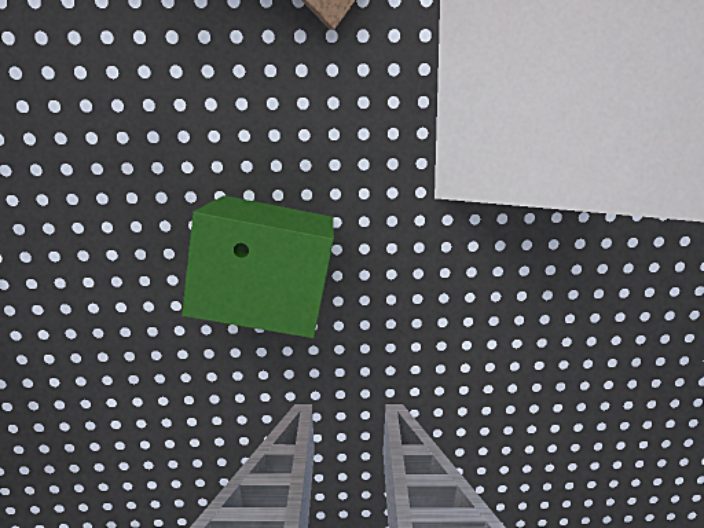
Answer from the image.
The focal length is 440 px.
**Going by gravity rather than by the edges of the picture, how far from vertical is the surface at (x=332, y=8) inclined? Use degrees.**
68

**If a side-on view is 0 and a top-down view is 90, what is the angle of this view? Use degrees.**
74

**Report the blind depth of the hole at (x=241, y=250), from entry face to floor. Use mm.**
9

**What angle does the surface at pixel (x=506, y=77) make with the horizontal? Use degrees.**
46

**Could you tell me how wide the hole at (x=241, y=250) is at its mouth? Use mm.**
7

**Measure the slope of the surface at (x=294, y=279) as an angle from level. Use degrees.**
0

